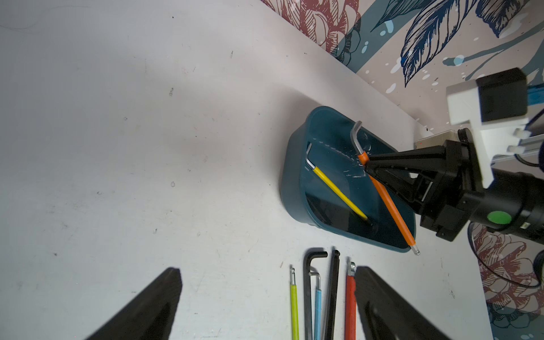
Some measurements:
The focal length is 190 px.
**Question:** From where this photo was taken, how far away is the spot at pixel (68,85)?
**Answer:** Its depth is about 0.192m.

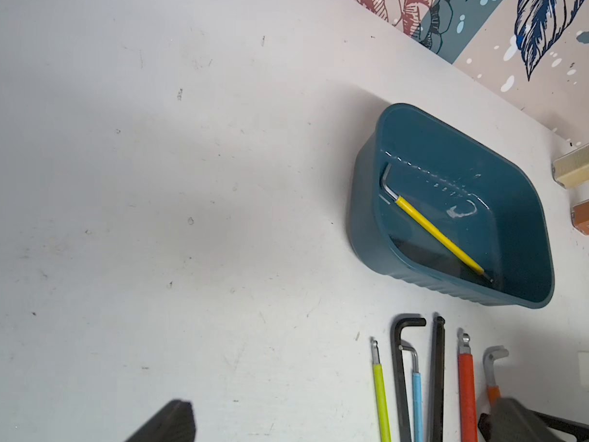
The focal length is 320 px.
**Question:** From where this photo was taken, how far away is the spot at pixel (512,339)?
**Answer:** Its depth is about 0.359m.

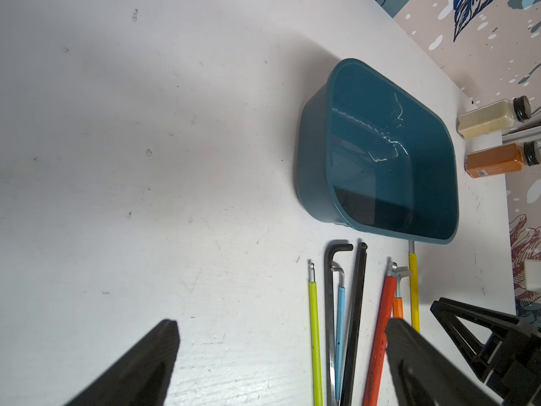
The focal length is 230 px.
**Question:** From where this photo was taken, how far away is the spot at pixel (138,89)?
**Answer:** Its depth is about 0.190m.

